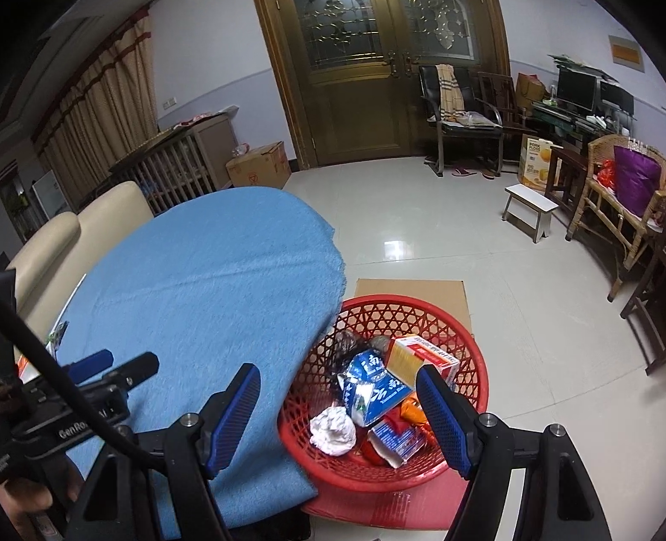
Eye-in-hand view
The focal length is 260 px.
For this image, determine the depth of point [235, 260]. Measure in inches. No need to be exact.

16

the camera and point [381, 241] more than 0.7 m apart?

Yes.

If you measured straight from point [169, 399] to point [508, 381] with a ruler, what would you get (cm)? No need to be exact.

94

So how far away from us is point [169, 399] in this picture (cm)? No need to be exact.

22

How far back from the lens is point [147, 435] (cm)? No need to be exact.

6

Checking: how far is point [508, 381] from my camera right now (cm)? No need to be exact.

68

